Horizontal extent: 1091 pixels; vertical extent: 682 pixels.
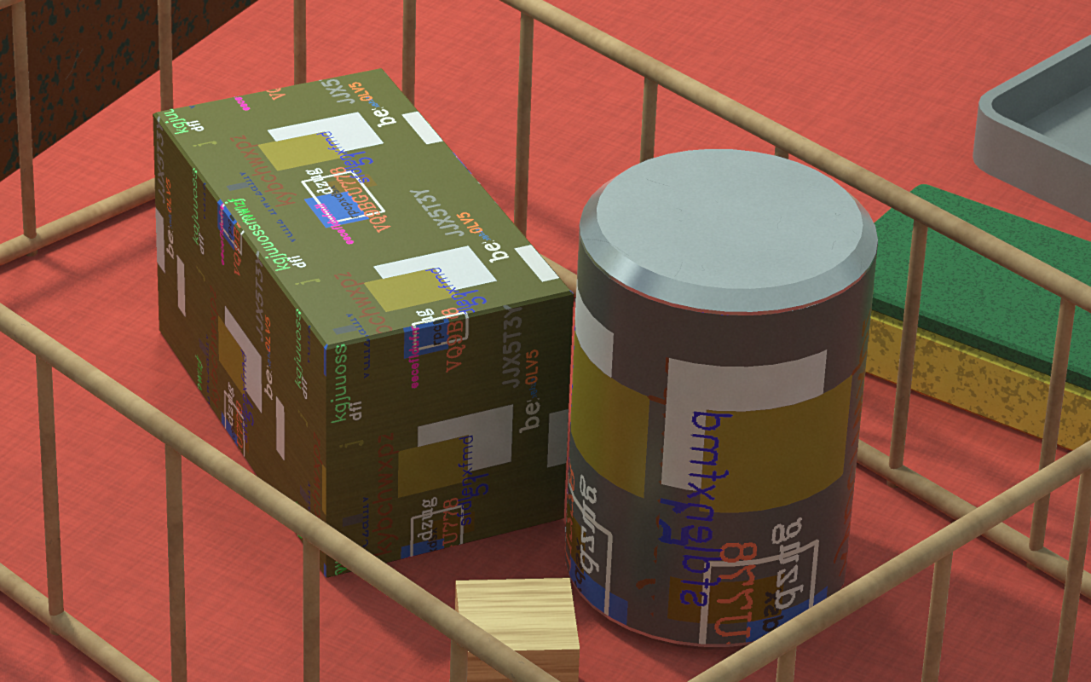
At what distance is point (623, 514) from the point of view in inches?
36.70

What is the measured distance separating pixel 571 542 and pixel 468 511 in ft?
0.11

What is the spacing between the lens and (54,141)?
1353 mm

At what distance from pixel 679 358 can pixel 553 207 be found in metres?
0.24

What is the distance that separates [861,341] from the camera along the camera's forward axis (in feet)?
3.02

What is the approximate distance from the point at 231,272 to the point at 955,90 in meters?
0.31

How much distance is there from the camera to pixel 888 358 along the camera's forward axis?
1049mm

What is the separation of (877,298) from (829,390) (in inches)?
5.21

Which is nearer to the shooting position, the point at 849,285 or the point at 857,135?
the point at 849,285

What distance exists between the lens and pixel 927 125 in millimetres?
1178

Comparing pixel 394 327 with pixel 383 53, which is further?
pixel 383 53

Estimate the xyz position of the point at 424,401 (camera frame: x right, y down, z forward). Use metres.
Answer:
(-0.031, 0.015, 0.952)

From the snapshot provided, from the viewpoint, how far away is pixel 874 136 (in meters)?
1.17

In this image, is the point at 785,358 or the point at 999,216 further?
the point at 999,216

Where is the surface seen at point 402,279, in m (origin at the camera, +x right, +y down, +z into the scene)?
(-0.037, -0.016, 0.957)

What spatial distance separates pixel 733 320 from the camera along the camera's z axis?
89.0 centimetres

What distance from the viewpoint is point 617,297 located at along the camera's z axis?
0.90 metres
